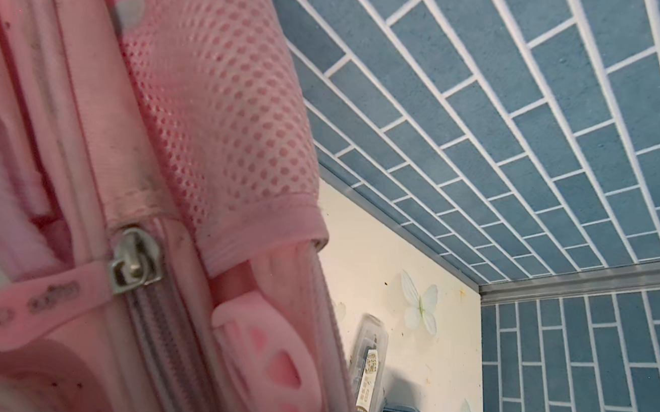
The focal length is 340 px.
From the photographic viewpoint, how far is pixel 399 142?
0.422 m

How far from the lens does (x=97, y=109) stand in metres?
0.101

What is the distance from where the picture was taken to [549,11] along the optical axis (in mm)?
267

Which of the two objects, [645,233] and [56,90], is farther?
[645,233]

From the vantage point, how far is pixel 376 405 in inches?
16.03

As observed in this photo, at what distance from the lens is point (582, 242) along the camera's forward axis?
52.9 cm

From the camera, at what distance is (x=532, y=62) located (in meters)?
0.303

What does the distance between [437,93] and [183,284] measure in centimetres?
32.5

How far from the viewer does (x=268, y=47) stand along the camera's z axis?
0.308ft

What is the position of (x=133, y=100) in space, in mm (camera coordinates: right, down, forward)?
(-57, -29, 104)

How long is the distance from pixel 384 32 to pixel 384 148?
0.481 ft

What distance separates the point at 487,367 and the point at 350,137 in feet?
1.807

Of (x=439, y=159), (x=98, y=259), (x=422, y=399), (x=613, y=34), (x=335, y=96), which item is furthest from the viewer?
(x=422, y=399)

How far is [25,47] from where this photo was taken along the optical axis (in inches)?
4.03

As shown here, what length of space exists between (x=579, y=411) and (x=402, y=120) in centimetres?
55.5

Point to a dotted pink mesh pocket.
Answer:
[216, 75]

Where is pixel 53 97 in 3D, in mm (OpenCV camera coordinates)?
(-77, -28, 100)

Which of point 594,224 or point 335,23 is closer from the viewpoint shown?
point 335,23
